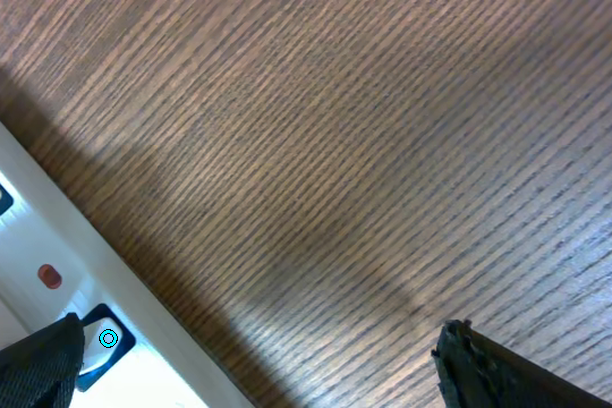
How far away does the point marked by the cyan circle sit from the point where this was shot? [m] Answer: 0.104 m
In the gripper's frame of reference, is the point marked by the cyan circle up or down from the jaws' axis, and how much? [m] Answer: 0.007 m down
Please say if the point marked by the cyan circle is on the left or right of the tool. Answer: left
